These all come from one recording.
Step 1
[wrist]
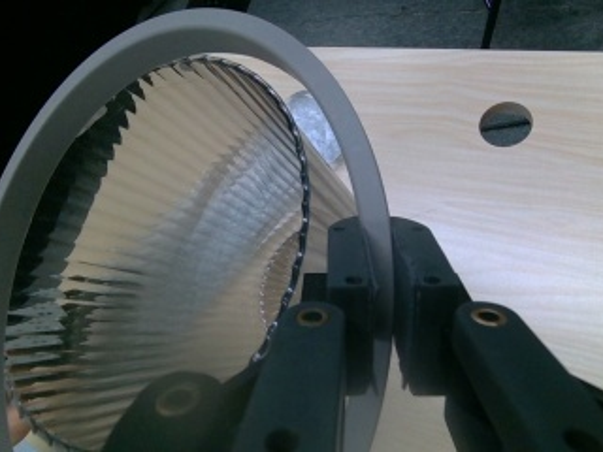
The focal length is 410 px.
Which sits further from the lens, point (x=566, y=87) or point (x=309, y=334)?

point (x=566, y=87)

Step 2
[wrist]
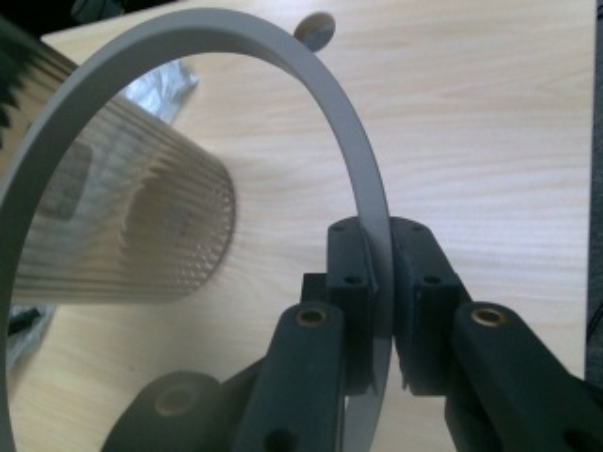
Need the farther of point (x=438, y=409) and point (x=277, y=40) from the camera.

point (x=438, y=409)

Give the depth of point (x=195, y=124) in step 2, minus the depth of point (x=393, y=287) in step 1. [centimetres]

38.1 cm

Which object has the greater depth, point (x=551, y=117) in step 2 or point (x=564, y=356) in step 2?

point (x=551, y=117) in step 2

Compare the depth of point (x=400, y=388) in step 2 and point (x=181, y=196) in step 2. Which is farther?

point (x=181, y=196) in step 2

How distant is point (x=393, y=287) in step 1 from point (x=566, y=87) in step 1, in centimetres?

about 39.4 cm

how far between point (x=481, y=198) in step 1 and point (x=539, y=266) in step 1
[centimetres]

about 8.2 cm

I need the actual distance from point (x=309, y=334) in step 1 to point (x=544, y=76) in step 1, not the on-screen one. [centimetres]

about 43.3 cm

